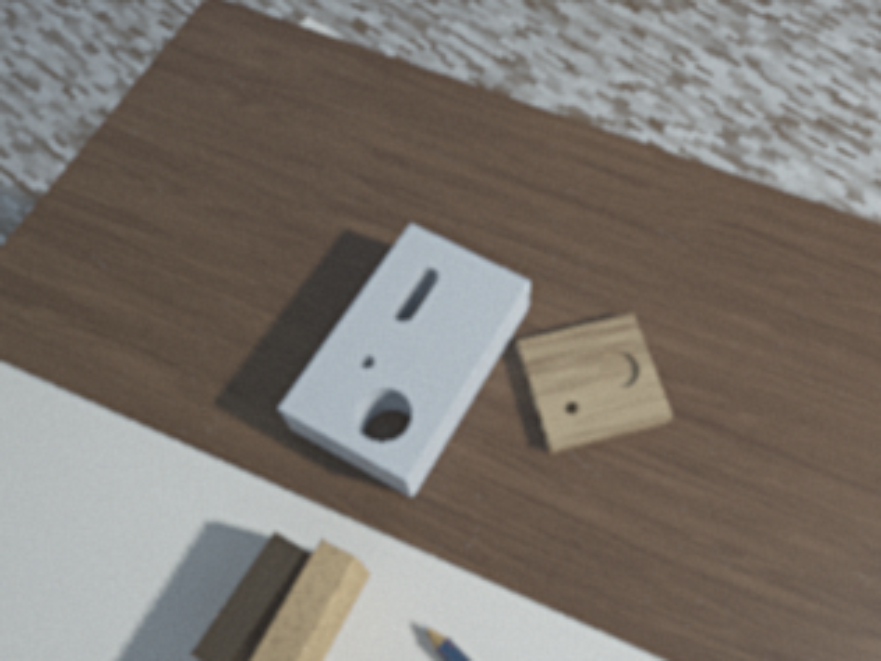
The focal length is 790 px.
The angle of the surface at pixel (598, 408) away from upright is 90 deg.
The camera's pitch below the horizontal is 64 deg.
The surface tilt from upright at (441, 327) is 90 deg.
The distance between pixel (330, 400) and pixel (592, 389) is 6 inches.
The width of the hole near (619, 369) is 1 inch.
